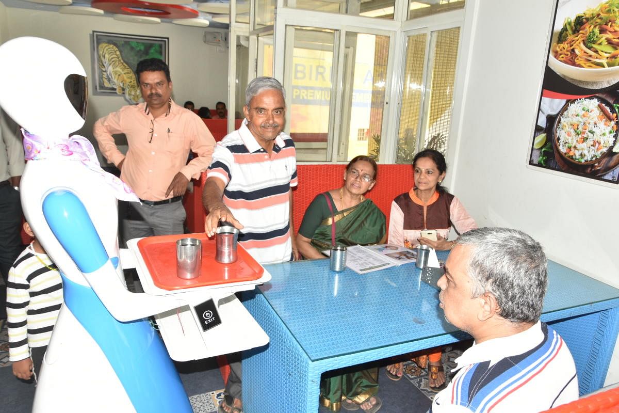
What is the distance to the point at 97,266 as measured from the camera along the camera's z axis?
1.22 metres

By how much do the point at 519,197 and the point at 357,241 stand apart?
104 centimetres

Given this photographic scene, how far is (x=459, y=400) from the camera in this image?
100 cm

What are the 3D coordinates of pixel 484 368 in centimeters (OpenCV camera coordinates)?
(40, 37, 104)

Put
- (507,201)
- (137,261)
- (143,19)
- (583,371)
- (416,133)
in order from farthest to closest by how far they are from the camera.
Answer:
1. (143,19)
2. (416,133)
3. (507,201)
4. (583,371)
5. (137,261)

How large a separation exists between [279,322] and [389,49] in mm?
3386

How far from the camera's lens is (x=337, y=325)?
1592 millimetres

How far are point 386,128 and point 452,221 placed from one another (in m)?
1.85

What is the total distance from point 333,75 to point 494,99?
76.9 inches

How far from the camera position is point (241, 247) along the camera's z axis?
1646 mm

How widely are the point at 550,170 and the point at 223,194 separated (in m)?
1.81

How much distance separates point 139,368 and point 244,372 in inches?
29.6

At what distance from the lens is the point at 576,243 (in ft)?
7.95

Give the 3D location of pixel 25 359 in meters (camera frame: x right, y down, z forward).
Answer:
(-1.05, 0.56, 1.68)

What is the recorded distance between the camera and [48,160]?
49.2 inches

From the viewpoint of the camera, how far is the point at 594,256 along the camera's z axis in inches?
91.8

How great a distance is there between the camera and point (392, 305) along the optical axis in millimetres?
1786

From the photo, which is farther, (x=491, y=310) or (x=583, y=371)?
(x=583, y=371)

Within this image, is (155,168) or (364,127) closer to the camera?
(155,168)

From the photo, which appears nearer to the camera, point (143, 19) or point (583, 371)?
point (583, 371)

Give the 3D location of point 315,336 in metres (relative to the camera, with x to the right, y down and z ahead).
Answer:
(0.02, 0.43, 1.51)

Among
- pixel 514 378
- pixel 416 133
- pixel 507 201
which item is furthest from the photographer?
pixel 416 133

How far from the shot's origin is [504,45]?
2828 mm
